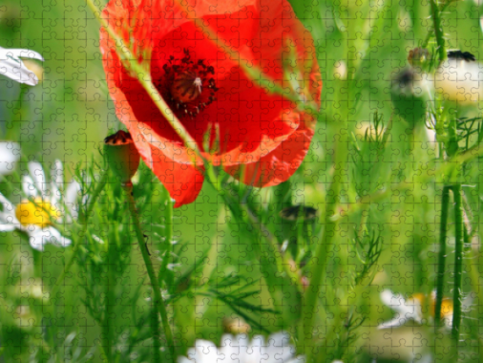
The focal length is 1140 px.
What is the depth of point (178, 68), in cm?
32.9
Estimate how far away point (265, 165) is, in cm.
29.7
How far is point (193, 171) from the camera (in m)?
0.285
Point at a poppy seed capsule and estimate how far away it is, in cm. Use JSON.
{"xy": [122, 156], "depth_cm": 27.7}
